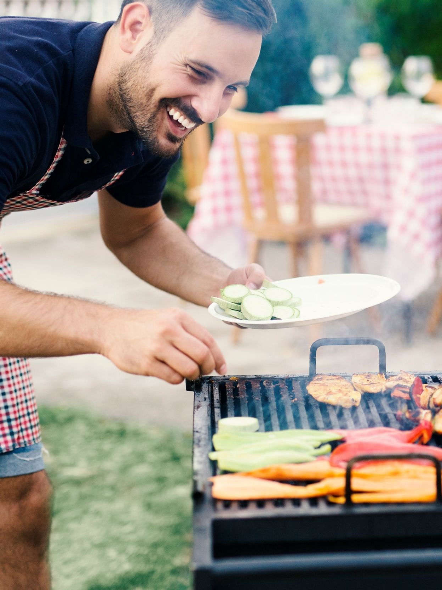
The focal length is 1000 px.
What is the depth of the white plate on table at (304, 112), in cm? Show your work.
Edge pixels: (276, 111), (327, 111)
Actual size ≈ 29.3 cm
Size in the image = 327 - 276 = 51 px
Distance from the camera = focal length · actual size / size in the image = 1000 · 29.3 / 51 = 574.5 cm
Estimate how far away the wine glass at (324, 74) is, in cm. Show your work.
Edge pixels: (326, 54), (326, 98)
Actual size ≈ 24.6 cm
Size in the image = 98 - 54 = 44 px
Distance from the camera = focal length · actual size / size in the image = 1000 · 24.6 / 44 = 559.1 cm
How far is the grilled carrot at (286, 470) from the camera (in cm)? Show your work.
Edge pixels: (242, 475), (330, 464)
Actual size ≈ 14.1 cm
Size in the image = √((330 - 242)² + (475 - 464)²) = 89 px
Distance from the camera = focal length · actual size / size in the image = 1000 · 14.1 / 89 = 158.4 cm
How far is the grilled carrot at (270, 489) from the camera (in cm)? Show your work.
Edge pixels: (211, 487), (344, 487)
Actual size ≈ 20.2 cm
Size in the image = 344 - 211 = 133 px
Distance from the camera = focal length · actual size / size in the image = 1000 · 20.2 / 133 = 151.9 cm
